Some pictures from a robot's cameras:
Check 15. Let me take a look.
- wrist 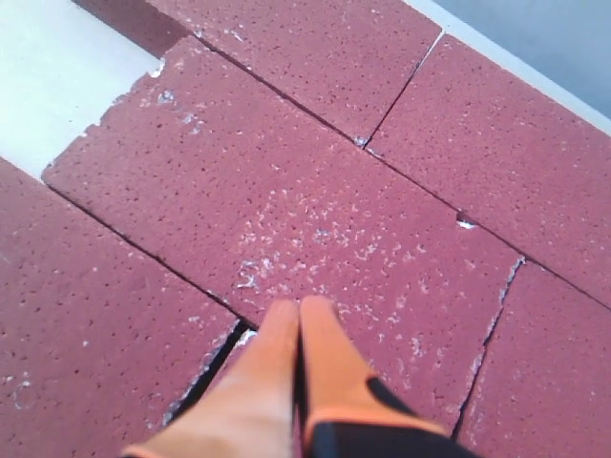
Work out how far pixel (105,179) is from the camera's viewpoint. approximately 23.9 cm
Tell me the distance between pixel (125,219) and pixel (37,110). approximately 12.1 cm
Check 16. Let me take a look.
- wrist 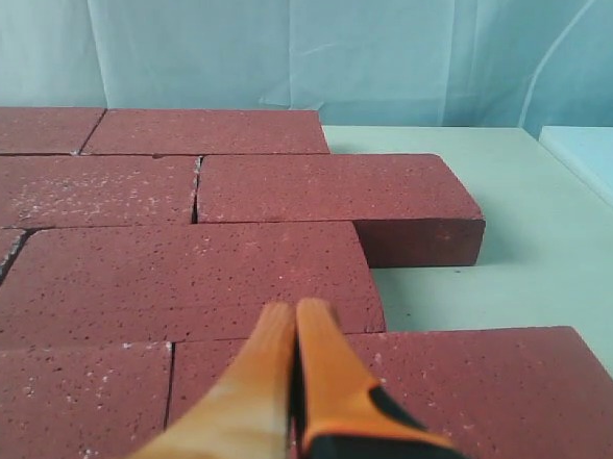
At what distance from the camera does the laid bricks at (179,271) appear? approximately 34.6 cm
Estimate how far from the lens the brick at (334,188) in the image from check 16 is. approximately 44.8 cm
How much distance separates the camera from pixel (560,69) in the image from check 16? approximately 70.1 cm
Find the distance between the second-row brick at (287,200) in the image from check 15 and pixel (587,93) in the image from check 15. approximately 33.7 cm
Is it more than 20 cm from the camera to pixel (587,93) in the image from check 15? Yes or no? yes
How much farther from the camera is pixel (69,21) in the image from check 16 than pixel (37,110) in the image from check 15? 33.5 cm
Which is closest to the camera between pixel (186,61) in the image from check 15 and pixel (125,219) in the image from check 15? pixel (125,219) in the image from check 15
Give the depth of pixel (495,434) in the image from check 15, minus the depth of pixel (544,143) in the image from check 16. -44.7 cm
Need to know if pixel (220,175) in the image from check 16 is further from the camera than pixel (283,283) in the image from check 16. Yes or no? yes
